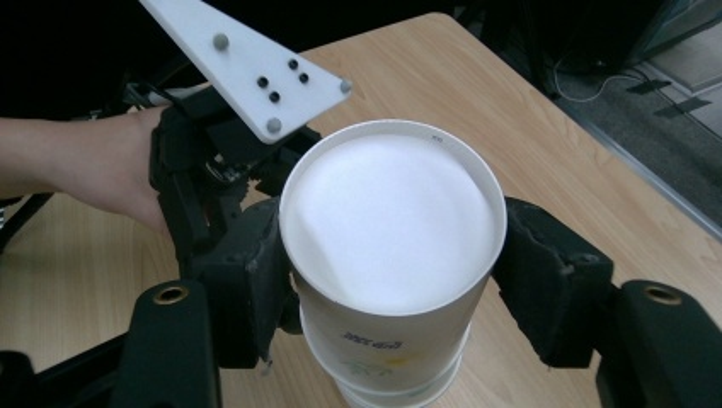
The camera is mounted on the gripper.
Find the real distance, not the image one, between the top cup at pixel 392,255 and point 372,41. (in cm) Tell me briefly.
roughly 49.2 centimetres
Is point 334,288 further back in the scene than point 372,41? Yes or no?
no
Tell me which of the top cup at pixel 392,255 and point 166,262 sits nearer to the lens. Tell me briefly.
the top cup at pixel 392,255
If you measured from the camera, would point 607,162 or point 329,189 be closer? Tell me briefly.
Pretty sure it's point 329,189.
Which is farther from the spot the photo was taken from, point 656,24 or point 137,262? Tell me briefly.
Point 656,24 is further away.
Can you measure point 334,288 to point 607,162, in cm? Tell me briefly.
Straight line: 41.4 centimetres.
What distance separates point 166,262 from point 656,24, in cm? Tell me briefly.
Straight line: 171.1 centimetres.
